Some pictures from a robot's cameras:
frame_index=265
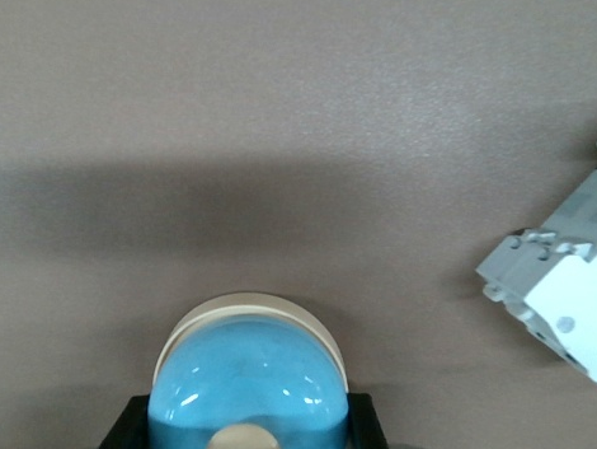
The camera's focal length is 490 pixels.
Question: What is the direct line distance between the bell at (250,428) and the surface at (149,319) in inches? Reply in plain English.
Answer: Taking depth into account, the bell at (250,428) and the surface at (149,319) are 2.2 in apart.

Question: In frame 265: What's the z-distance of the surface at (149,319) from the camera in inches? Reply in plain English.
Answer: From the lens, the surface at (149,319) is about 6.2 in away.

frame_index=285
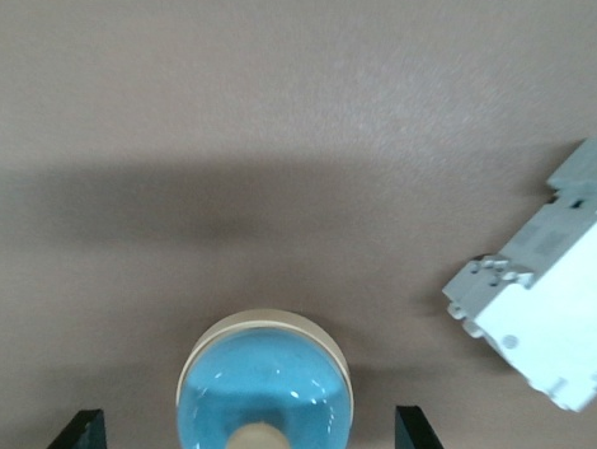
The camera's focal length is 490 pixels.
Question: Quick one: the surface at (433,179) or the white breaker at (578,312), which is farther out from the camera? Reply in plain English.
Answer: Of the white breaker at (578,312) and the surface at (433,179), the one farther from the camera is the surface at (433,179).

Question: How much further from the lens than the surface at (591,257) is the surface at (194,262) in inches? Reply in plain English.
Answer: The offset in depth of the surface at (194,262) relative to the surface at (591,257) is 1.4 in.

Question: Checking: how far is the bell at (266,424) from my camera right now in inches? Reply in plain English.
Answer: Relative to the camera, the bell at (266,424) sits at a depth of 5.7 in.

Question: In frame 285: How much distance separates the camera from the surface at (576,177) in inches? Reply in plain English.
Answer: The estimated depth of the surface at (576,177) from the camera is 6.2 in.

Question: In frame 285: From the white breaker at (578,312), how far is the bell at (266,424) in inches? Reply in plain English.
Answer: Between the white breaker at (578,312) and the bell at (266,424), the distance is 3.8 in.

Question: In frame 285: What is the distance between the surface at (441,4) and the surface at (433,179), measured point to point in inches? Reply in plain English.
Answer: The segment joining the surface at (441,4) and the surface at (433,179) has a length of 2.3 in.

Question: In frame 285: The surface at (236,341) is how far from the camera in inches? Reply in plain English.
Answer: The surface at (236,341) appears at a camera distance of 6.3 in.

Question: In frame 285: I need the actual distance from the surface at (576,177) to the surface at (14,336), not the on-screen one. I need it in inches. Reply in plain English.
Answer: The Euclidean distance from the surface at (576,177) to the surface at (14,336) measures 8.0 in.

